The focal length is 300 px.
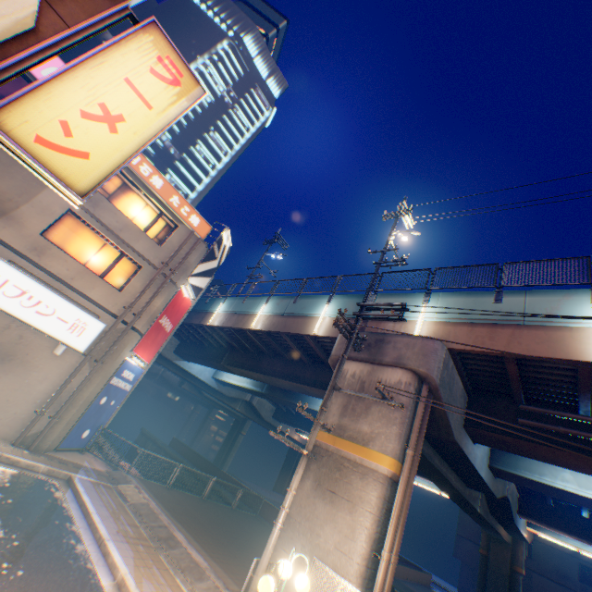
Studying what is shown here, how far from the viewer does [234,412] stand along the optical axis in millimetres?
52625

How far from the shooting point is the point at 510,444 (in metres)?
11.4

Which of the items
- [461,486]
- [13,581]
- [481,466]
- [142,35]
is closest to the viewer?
[142,35]

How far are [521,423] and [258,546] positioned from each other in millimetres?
12272

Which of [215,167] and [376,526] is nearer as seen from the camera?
[376,526]

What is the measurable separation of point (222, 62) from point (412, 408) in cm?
6234

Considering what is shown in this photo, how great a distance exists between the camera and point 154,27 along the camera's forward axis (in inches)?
204

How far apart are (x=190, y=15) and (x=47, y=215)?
177 ft

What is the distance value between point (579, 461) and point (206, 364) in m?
25.3

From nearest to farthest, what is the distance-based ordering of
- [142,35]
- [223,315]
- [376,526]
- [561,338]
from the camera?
1. [142,35]
2. [376,526]
3. [561,338]
4. [223,315]

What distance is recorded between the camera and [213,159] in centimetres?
4925

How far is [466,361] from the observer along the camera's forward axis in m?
11.2

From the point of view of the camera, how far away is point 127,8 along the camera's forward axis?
4.96 metres

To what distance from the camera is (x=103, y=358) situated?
42.8 feet

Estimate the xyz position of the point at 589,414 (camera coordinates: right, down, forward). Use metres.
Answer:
(9.70, 3.92, 9.77)

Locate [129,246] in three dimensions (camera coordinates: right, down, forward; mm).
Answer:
(-7998, -2371, 14180)

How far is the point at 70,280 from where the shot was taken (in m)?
12.5

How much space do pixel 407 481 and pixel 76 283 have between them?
14.6 m

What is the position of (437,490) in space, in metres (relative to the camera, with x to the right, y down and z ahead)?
(14.13, 19.37, 29.45)

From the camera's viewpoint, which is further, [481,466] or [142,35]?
[481,466]

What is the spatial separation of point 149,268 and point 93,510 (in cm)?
986

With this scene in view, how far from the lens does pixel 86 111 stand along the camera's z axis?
4.44m

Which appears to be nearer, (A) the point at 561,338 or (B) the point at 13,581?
(B) the point at 13,581
